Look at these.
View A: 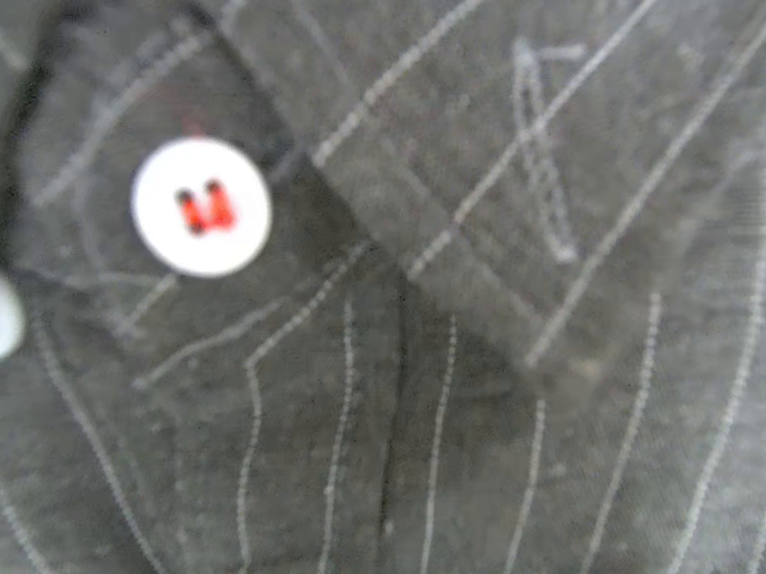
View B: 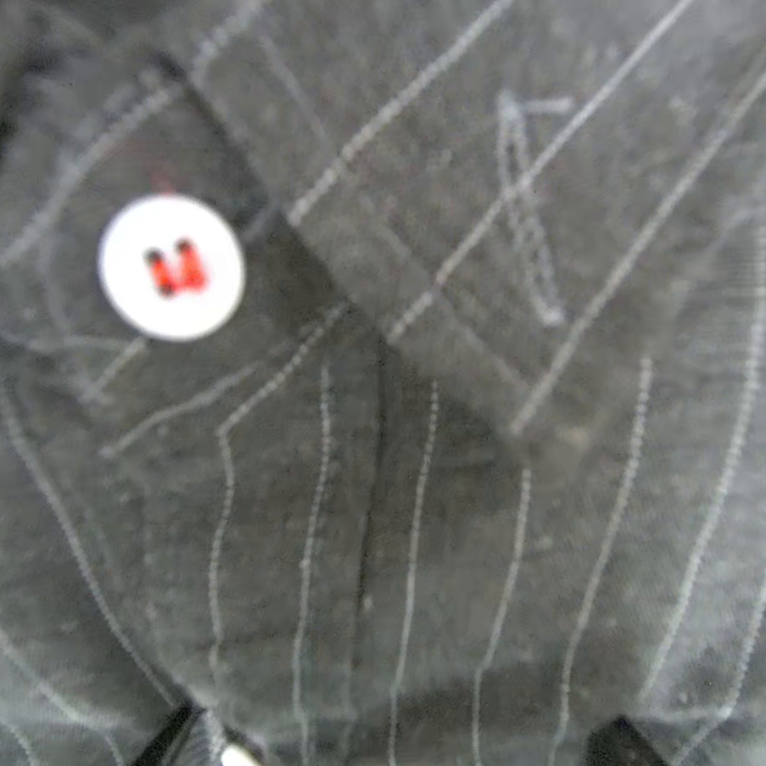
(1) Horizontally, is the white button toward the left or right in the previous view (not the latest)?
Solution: Left.
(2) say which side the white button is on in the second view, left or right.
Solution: Left.
